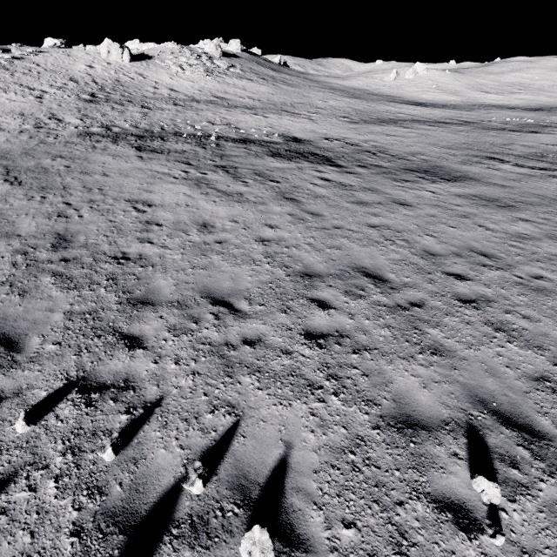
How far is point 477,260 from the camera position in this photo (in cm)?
844

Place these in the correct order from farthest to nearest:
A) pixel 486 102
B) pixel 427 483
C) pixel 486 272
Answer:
1. pixel 486 102
2. pixel 486 272
3. pixel 427 483

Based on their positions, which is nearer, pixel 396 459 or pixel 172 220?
pixel 396 459

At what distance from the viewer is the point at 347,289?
7.11 metres

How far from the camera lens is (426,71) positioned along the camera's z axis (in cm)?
6900

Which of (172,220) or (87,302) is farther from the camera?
(172,220)

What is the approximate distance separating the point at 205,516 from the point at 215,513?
12 cm

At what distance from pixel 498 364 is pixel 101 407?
7.22 meters

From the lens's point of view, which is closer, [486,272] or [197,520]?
[197,520]

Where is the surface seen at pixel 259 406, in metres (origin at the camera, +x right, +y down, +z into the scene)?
(-0.31, 2.11, 4.58)

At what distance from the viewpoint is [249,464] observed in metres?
3.92

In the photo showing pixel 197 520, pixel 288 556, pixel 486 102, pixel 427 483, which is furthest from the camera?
pixel 486 102

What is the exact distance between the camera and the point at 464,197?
499 inches

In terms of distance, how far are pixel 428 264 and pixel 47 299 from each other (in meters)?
9.90

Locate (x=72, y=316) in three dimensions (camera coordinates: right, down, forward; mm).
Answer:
(-4429, 815, 5992)

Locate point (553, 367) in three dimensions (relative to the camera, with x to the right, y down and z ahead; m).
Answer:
(5.37, 1.74, 5.43)

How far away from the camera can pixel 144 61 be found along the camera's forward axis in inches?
1626

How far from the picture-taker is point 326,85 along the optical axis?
187 ft

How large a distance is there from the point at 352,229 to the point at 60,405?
8.89 m

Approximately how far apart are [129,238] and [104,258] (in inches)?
47.2

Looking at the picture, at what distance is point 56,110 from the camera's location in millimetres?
24109

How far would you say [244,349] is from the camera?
18.0ft

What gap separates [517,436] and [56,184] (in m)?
16.3
